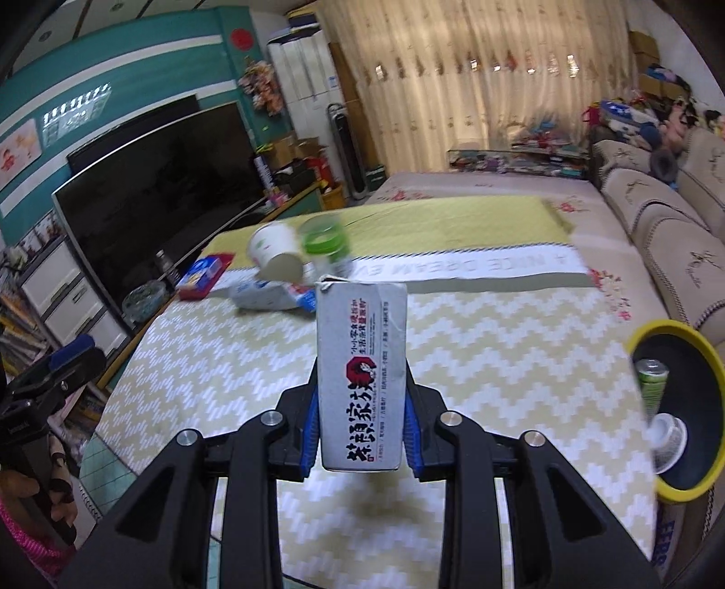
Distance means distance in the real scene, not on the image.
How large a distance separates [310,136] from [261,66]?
862mm

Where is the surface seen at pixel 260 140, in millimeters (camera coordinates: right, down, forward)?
(-894, -1351, 2077)

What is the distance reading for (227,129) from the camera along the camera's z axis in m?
1.601

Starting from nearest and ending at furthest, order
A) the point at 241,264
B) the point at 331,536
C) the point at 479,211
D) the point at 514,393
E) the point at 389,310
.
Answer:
the point at 389,310, the point at 331,536, the point at 514,393, the point at 479,211, the point at 241,264

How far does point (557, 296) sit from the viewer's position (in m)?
0.230

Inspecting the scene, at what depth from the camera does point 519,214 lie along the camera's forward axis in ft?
1.095

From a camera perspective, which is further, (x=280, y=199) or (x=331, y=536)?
(x=280, y=199)

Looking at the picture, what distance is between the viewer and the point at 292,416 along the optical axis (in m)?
0.078

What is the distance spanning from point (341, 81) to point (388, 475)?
2.914m

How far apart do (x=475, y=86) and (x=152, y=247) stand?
288.2cm

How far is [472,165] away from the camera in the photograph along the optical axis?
2146mm

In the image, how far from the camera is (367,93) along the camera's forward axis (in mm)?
2274

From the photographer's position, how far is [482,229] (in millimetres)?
334

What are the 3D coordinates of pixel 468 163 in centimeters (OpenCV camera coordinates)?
(94.1, -117.1, 217.8)

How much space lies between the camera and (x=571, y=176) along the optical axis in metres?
1.651

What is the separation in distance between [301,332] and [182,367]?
0.166 m

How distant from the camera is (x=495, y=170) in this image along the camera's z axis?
2000 millimetres

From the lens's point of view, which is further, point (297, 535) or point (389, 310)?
point (297, 535)

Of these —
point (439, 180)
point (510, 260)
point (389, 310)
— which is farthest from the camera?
point (439, 180)

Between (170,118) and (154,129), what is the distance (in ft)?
0.480

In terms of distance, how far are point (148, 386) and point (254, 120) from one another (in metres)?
2.432

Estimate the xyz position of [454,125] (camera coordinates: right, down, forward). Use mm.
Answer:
(896, -1632, 2252)

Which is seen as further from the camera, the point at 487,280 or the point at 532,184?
the point at 532,184
